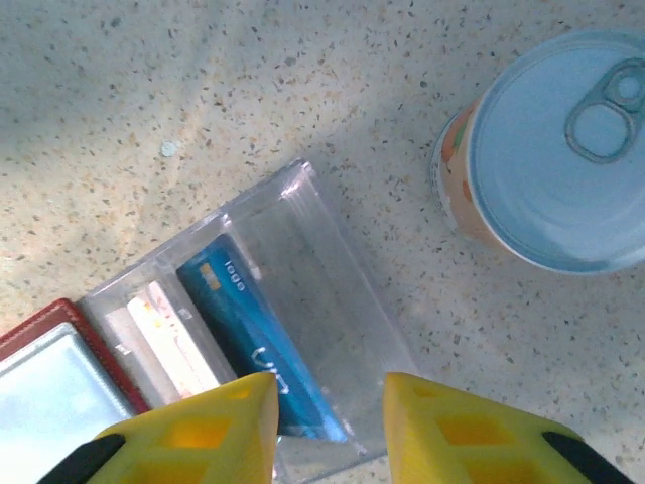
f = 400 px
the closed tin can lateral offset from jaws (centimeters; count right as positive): +7.2
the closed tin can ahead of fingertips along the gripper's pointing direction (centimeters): 5.7
